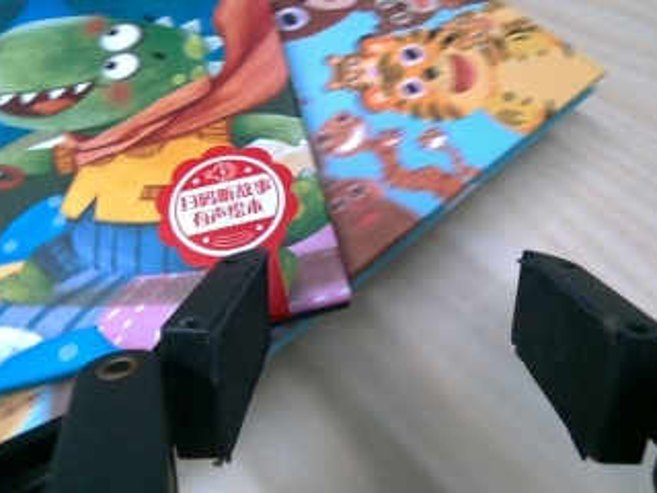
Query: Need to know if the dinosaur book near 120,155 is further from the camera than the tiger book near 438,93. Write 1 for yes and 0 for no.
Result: 0
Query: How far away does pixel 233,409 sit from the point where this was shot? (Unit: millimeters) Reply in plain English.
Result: The estimated depth of pixel 233,409 from the camera is 72 millimeters.
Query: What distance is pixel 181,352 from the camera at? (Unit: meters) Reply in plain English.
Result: Pixel 181,352 has a depth from the camera of 0.065 meters.
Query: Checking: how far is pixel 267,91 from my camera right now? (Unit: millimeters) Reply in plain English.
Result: Looking through the camera, pixel 267,91 is about 133 millimeters away.
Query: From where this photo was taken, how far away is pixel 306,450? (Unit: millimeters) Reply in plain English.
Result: Relative to the camera, pixel 306,450 sits at a depth of 127 millimeters.
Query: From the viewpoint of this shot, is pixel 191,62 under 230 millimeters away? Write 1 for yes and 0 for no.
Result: 1
